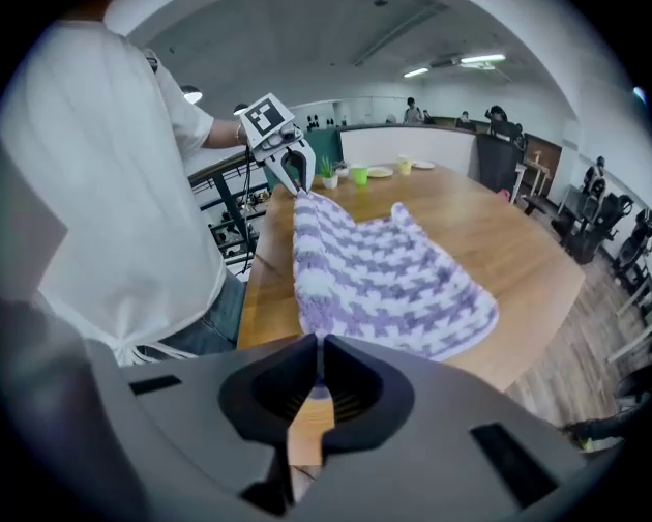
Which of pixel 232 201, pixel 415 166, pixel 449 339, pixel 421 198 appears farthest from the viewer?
pixel 232 201

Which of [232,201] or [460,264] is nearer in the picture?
[460,264]

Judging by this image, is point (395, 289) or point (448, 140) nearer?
point (395, 289)

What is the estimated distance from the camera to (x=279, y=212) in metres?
0.543

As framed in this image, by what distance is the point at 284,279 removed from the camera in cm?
32.5

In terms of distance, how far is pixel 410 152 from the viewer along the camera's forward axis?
30.53 inches

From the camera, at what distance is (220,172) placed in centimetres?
75.9

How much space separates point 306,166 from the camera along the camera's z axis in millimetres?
285

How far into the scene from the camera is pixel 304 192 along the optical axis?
0.303 m

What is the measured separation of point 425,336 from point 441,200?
0.482 metres

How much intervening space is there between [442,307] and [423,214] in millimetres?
296

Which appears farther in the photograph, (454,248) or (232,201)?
(232,201)

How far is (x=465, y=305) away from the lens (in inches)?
8.07

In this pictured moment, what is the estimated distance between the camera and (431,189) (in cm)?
51.6

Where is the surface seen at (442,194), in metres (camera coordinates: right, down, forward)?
(0.439, -0.251, 0.480)

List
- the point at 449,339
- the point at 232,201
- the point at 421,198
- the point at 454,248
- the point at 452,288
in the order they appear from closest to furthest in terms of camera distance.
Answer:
the point at 449,339 < the point at 452,288 < the point at 454,248 < the point at 421,198 < the point at 232,201

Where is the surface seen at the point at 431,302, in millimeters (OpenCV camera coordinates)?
(175, 70, 227)

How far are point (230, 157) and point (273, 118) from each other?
778 millimetres

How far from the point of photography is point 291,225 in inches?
18.43

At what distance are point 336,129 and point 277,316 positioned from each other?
0.889 m

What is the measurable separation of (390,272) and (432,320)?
0.112 metres

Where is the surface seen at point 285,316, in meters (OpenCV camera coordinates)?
(-0.073, 0.100, 0.265)

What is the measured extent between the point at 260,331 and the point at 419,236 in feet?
1.253
